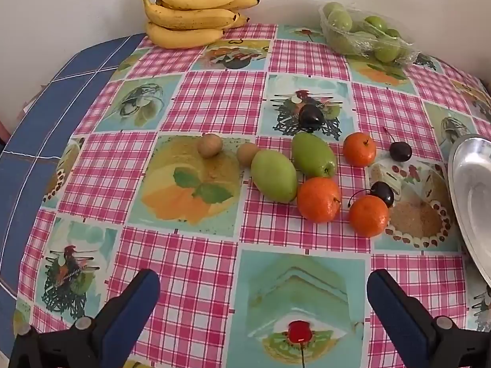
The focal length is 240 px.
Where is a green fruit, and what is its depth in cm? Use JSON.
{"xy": [273, 173], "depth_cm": 21.0}
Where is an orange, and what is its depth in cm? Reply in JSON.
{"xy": [319, 194], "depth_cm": 19.9}
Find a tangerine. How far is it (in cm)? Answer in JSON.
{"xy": [359, 147], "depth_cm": 22.9}
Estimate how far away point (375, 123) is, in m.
0.281
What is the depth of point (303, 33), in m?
0.393
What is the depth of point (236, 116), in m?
0.285
